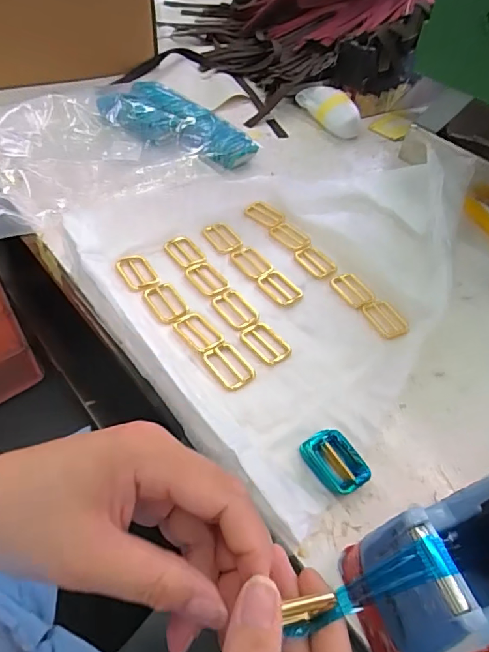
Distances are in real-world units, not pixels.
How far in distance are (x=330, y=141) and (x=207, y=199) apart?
0.25 meters

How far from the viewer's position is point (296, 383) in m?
0.39

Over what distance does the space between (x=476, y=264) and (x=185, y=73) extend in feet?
1.91

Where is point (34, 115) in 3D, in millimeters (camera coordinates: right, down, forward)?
(-249, -250, 553)

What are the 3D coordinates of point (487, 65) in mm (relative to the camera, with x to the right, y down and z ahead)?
(202, -217, 388)

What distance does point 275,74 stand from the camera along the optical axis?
74.7 cm

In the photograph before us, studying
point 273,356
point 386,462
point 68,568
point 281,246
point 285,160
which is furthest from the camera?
point 285,160

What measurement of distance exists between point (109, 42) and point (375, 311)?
782 millimetres

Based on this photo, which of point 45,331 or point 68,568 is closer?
point 68,568

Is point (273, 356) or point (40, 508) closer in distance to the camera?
point (40, 508)

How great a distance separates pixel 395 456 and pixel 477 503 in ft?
0.28

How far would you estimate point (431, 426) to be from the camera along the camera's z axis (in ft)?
1.24

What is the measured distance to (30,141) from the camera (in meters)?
0.54

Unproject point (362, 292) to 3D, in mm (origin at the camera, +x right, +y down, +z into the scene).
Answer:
(118, -34, 466)

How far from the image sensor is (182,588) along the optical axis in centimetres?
20.9

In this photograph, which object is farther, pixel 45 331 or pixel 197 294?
pixel 45 331

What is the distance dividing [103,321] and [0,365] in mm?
866

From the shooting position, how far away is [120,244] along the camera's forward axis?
1.543ft

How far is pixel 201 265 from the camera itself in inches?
18.62

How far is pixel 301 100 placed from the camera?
27.91 inches

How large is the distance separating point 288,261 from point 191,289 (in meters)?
0.11

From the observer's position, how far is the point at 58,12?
830mm

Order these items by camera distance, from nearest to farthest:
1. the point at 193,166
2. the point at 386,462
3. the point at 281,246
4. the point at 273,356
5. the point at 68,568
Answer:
1. the point at 68,568
2. the point at 386,462
3. the point at 273,356
4. the point at 281,246
5. the point at 193,166
